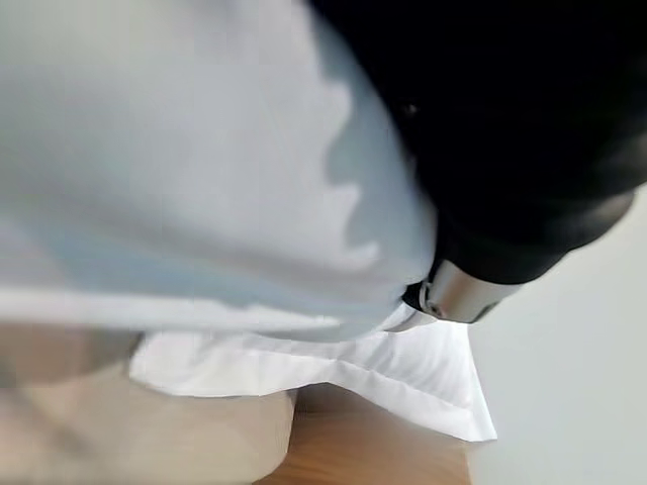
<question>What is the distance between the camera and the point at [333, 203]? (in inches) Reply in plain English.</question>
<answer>The distance from the camera to the point at [333, 203] is 2.8 inches.</answer>
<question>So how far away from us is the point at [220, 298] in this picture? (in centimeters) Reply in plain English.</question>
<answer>The point at [220, 298] lies at roughly 8.6 centimeters from the camera.</answer>
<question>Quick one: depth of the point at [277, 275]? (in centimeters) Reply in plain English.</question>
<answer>Seen from the camera, the point at [277, 275] lies at a depth of 8.2 centimeters.</answer>
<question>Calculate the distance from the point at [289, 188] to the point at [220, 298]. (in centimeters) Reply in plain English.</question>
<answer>Measured in 3D, the distance from the point at [289, 188] to the point at [220, 298] is 4.0 centimeters.</answer>
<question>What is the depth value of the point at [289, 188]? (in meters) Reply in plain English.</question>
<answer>Looking through the camera, the point at [289, 188] is about 0.065 meters away.</answer>
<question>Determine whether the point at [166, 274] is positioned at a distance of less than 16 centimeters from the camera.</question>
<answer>Yes</answer>
